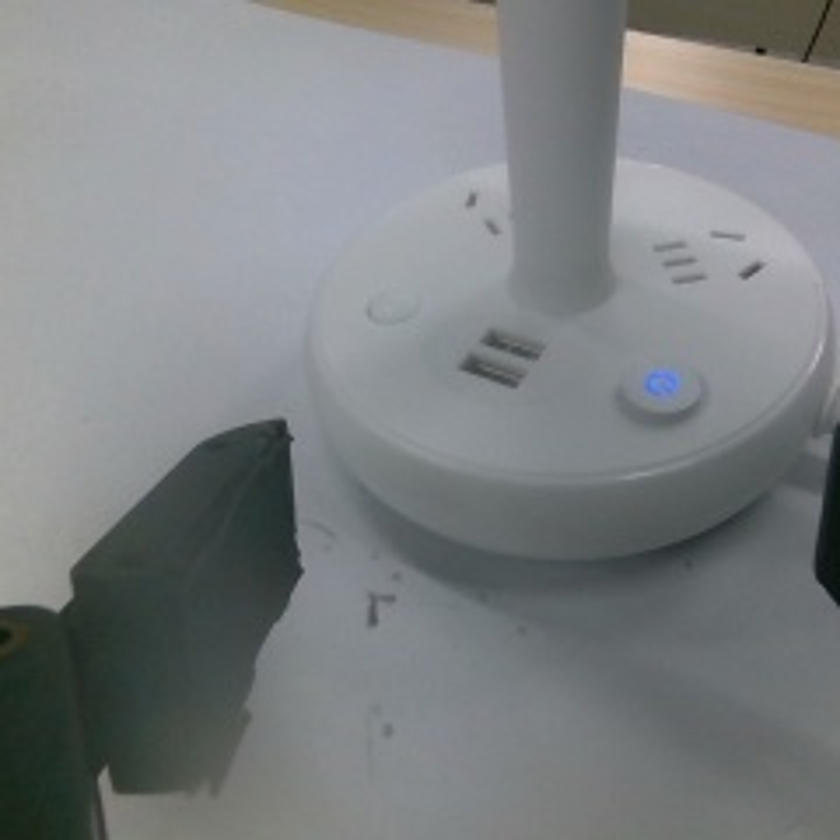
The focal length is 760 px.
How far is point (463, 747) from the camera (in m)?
0.13
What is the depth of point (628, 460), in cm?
13.5
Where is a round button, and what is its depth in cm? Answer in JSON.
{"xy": [663, 390], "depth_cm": 14.2}
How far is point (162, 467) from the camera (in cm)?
18.0
